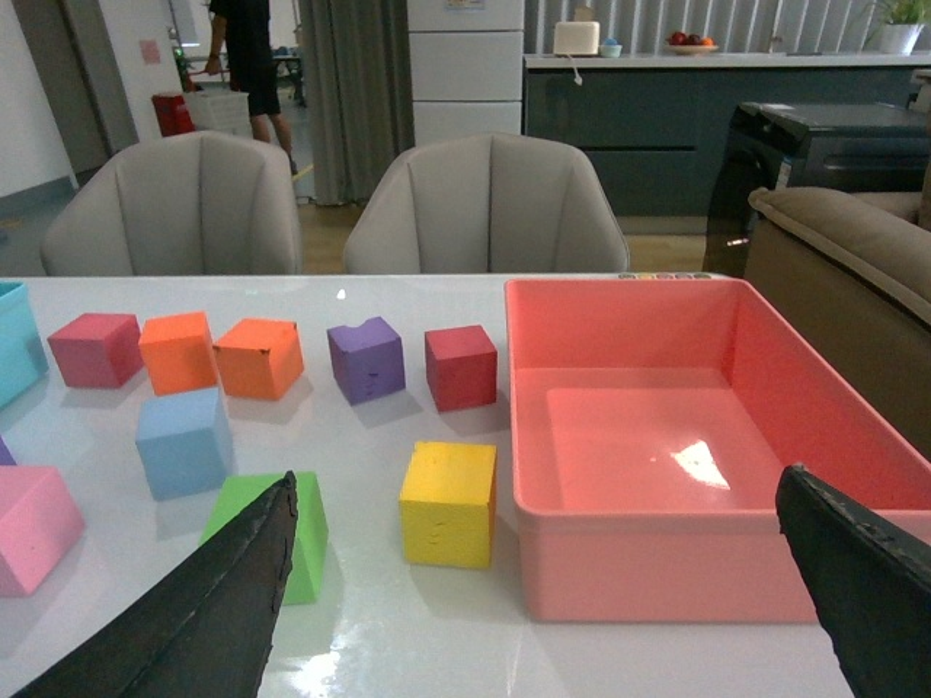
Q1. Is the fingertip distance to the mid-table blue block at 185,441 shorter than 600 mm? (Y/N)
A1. Y

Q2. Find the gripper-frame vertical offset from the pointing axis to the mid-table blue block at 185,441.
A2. down by 211 mm

